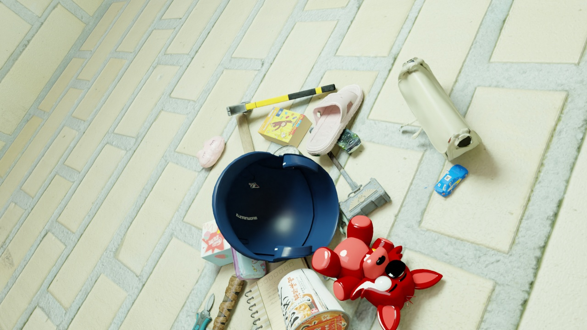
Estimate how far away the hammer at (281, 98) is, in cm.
118.3
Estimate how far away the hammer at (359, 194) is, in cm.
100.5
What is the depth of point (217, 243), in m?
1.009
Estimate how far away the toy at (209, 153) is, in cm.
128.3
